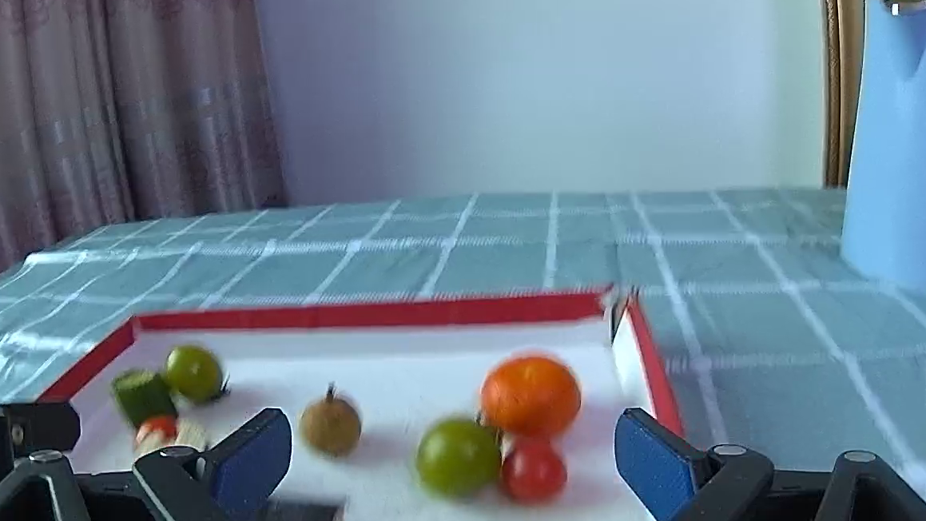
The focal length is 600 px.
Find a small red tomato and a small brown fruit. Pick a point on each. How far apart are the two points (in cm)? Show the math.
Small red tomato: pixel (533, 475), depth ≈ 22.3 cm
Small brown fruit: pixel (329, 421), depth ≈ 26.3 cm
Difference across the image ≈ 8.8 cm
Depth difference = 26.3 - 22.3 = 4.0 cm
Total distance = √(difference across the image² + depth difference²) = √(8.8² + 4.0²) = 9.7 cm
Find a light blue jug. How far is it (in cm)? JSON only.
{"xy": [924, 220], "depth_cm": 33.9}
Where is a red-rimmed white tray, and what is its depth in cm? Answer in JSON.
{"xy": [413, 363], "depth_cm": 33.9}
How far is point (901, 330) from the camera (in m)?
0.307
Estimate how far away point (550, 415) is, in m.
0.254
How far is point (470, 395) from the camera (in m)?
0.308
